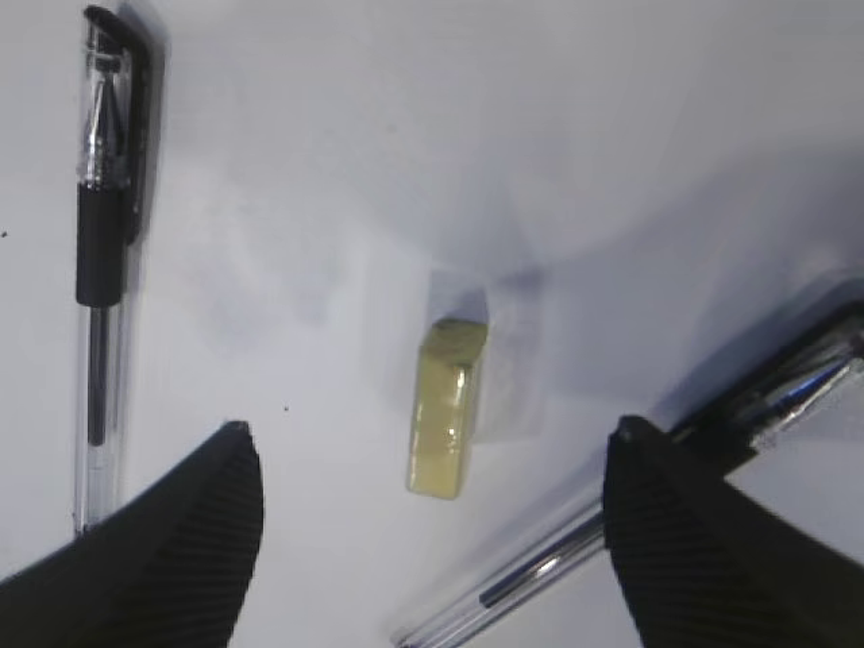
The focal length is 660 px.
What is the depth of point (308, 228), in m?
0.153
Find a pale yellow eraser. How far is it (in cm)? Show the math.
Position in the image: (448, 365)
Opposite edges: (430, 494), (456, 320)
Apparent span = √((456 - 430)² + (494 - 320)²) = 176 px
True span ≈ 3.8 cm
Distance = focal length · true span / apparent span = 660 · 3.8 / 176 = 14.2 cm
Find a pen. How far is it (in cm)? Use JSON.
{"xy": [115, 97], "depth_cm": 14.7}
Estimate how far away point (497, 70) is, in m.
0.131
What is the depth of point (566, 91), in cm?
12.9
